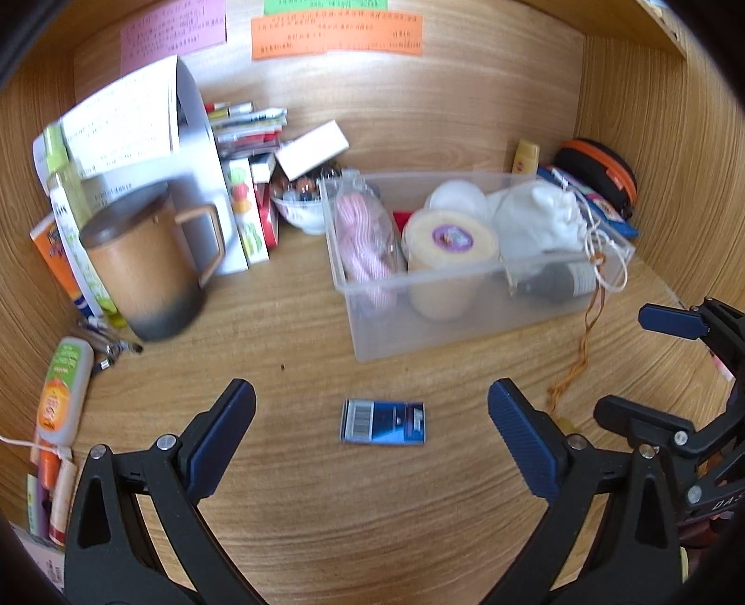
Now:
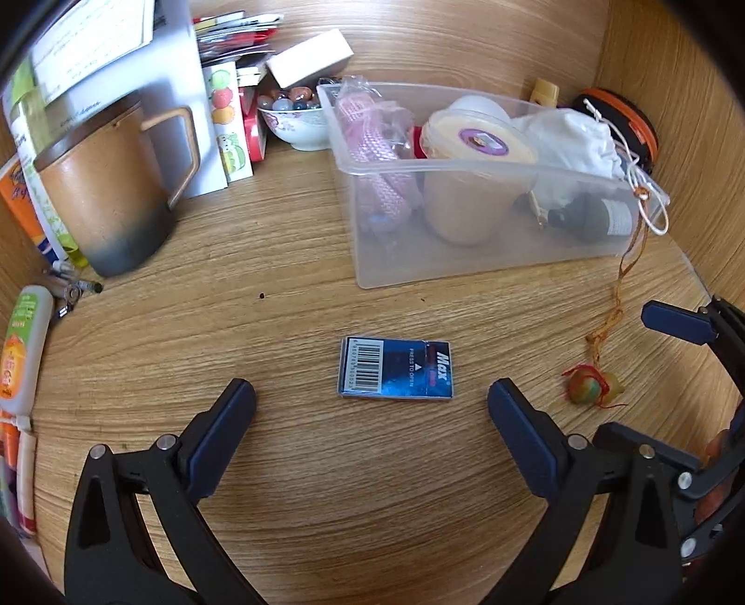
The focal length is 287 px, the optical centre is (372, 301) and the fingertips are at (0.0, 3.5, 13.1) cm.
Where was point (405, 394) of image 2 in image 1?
[389, 441]
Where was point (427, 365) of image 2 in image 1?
[406, 421]
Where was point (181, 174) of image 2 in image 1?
[209, 260]
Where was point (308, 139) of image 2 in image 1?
[314, 224]
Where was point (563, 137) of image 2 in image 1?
[532, 212]
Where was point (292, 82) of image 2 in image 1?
[297, 175]
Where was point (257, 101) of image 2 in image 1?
[269, 191]
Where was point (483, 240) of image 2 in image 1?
[458, 316]
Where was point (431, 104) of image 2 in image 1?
[416, 193]
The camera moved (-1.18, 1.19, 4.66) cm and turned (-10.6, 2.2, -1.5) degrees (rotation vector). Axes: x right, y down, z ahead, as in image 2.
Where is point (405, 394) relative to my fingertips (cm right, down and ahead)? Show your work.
Same point in image 1: (389, 441)
Lens distortion: small
Without the rotation = (389, 441) rotated by (10.6, -2.2, 1.5) degrees = (374, 380)
Disparity in x = 374 - 405 = -31 px
Pixels from centre = 374 - 372 = 2 px
Depth = (focal length × move right - pixels from centre × move ahead) / disparity = (287 × (-1.18) - 2 × 4.66) / (-31) = (-338.66 - 9.32) / (-31) = -347.98 / (-31) = 11.2 cm
Right of the camera ≈ 1.4 cm
Down from the camera ≈ 3.8 cm
Offset = (right, down, depth) - fingertips = (1.4, 3.8, 11.2) - (0.0, 3.5, 13.1) = (1.4, 0.3, -1.9) cm
If I closed now, would that point be between the fingertips? yes
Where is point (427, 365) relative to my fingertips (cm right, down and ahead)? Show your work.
Same point in image 1: (406, 421)
Lens distortion: small
Without the rotation = (406, 421) rotated by (10.6, -2.2, 1.5) degrees = (391, 363)
Disparity in x = 391 - 427 = -36 px
Pixels from centre = 391 - 372 = 19 px
Depth = (focal length × move right - pixels from centre × move ahead) / disparity = (287 × (-1.18) - 19 × 4.66) / (-36) = (-338.66 - 88.54) / (-36) = -427.2 / (-36) = 11.9 cm
Right of the camera ≈ 2.4 cm
Down from the camera ≈ 2.8 cm
Offset = (right, down, depth) - fingertips = (2.4, 2.8, 11.9) - (0.0, 3.5, 13.1) = (2.4, -0.7, -1.2) cm
If I closed now, would that point be between the fingertips? maybe
